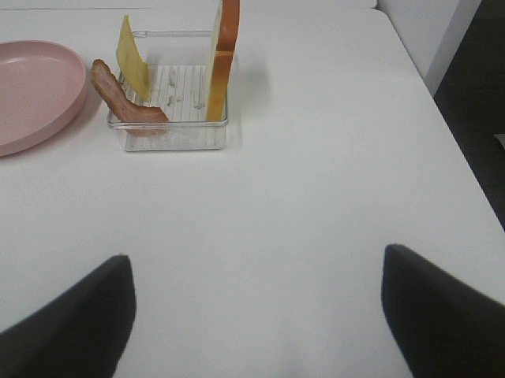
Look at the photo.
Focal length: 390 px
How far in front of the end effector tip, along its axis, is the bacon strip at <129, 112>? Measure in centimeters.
34.5 cm
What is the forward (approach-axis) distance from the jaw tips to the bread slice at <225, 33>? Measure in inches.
13.4 in
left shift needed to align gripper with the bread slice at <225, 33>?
Yes
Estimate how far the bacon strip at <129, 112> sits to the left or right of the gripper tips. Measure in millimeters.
132 mm to the left
